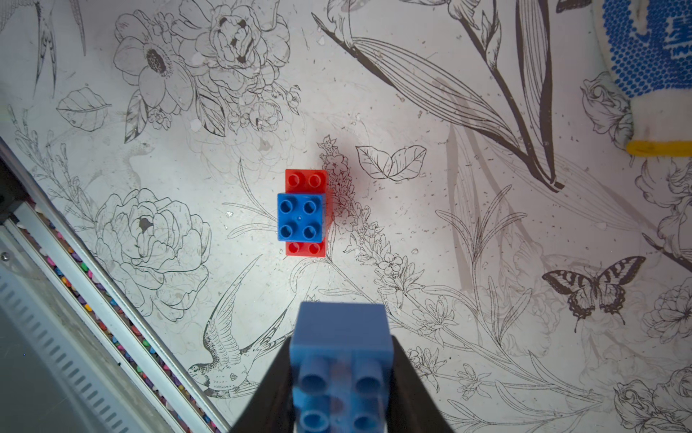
**Question:** Can you tell me the distance from the gripper's fingers to the long blue brick at (343, 329)?
**Answer:** Approximately 0.9 inches.

